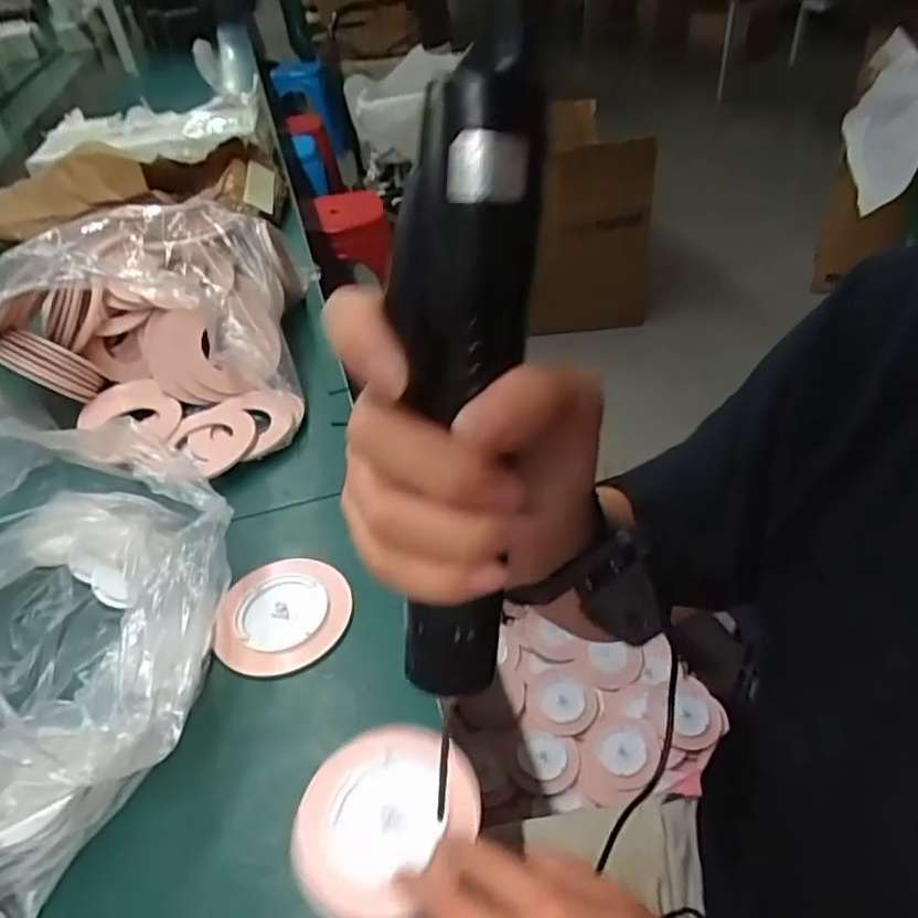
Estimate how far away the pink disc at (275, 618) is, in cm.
50.2
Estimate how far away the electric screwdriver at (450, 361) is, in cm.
21.7
